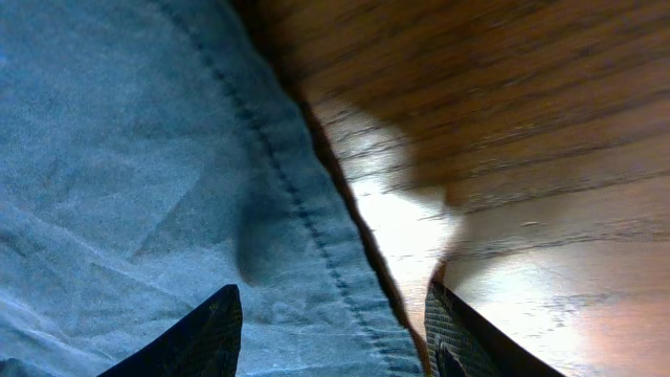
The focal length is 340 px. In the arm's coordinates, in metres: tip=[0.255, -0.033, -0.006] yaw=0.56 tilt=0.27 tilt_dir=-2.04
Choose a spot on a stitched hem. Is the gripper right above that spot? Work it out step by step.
Stitched hem: pixel (316, 239)
Where the gripper would land: (339, 282)
Error right in the image ~ -0.007 m
Error up in the image ~ 0.016 m
Image right, in the arm's axes = (cos(yaw), sin(yaw)) = (cos(0.56), sin(0.56)) = (0.847, 0.531)
Image up, in the arm's axes = (-sin(yaw), cos(yaw)) = (-0.531, 0.847)
Move = error right * image right + error up * image up = -0.007 * (0.847, 0.531) + 0.016 * (-0.531, 0.847) = (-0.014, 0.010) m
Goal = tip + move = (0.255, -0.033) + (-0.014, 0.010) = (0.241, -0.023) m
Length of the move = sqrt((-0.014)**2 + 0.010**2) = 0.017 m
Lined up (within 0.02 m)? 0.017 < 0.02, so yes
